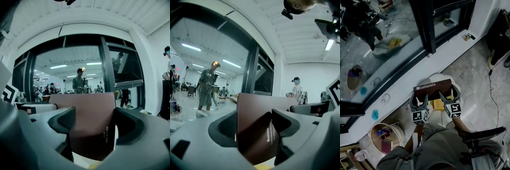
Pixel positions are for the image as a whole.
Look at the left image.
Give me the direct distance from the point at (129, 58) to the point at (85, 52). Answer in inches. 83.0 inches
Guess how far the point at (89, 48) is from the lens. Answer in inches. 78.1 inches
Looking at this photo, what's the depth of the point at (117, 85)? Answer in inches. 26.4 inches
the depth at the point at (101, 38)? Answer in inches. 27.2 inches
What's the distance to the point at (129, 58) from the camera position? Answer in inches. 28.2 inches
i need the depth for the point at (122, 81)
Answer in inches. 27.4 inches
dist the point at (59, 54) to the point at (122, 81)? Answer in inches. 112.0 inches
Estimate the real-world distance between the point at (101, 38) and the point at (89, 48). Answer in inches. 60.4 inches
